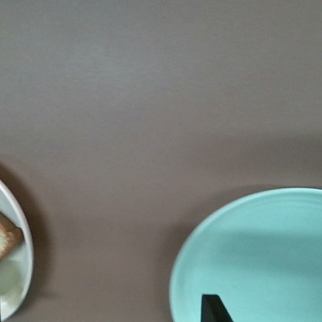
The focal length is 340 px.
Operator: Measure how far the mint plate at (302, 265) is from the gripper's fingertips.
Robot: 7.7 in
